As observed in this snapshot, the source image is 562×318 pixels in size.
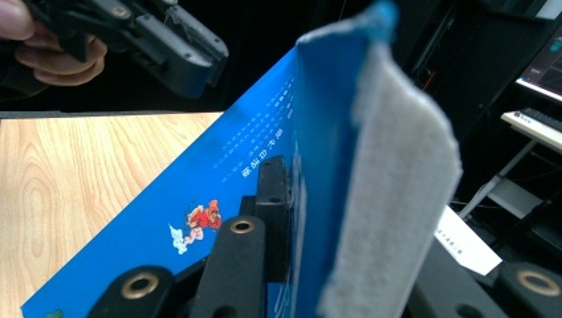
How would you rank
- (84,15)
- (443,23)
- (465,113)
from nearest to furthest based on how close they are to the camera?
(84,15) → (465,113) → (443,23)

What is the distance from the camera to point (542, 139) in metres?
1.218

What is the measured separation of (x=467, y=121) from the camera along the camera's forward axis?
1546mm

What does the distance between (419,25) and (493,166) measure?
0.957m

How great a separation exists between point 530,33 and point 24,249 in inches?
73.10

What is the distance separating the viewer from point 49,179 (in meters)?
0.372

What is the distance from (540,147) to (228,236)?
2.032 meters

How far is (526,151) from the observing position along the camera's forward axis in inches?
59.24

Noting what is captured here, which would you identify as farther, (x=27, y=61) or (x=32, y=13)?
(x=27, y=61)

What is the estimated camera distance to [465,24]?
167.5cm

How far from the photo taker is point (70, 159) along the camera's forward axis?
409 millimetres

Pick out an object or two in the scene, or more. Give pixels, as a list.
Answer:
- blue cover (245, 164)
- white page block (391, 172)

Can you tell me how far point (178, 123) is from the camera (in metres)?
0.564

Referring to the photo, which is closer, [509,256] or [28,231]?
[28,231]

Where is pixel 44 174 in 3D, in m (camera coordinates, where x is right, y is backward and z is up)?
(-0.310, -0.375, -0.020)

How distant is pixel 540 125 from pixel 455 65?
22.58 inches

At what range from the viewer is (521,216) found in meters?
1.537

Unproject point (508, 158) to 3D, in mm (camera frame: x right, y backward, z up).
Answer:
(1301, -1632, 4)
